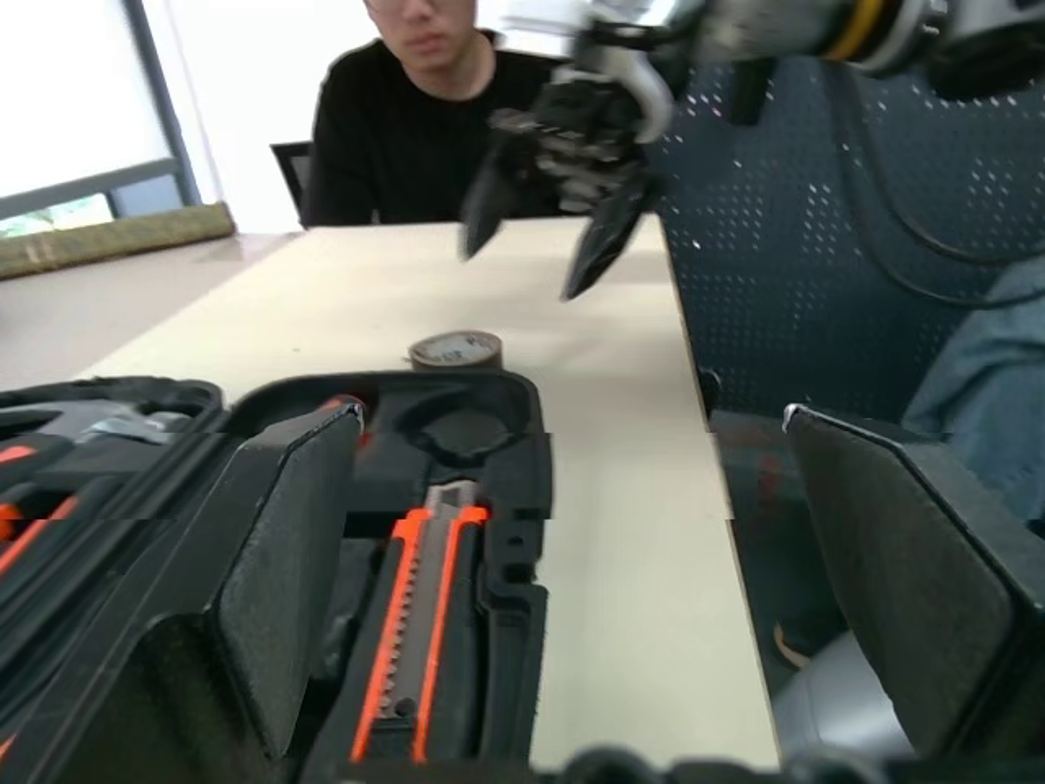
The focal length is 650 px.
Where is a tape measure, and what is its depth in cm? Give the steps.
Position in the image: (466, 350)
Edges: (408, 351), (502, 349)
Apparent span = √((502 − 408)² + (351 − 349)²) = 94 px
Physical span ≈ 5.2 cm
Depth = focal length × physical span ÷ apparent span = 650 × 5.2 ÷ 94 = 36.0 cm
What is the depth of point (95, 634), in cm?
5.6
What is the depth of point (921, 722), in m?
0.070
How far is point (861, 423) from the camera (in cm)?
8.8
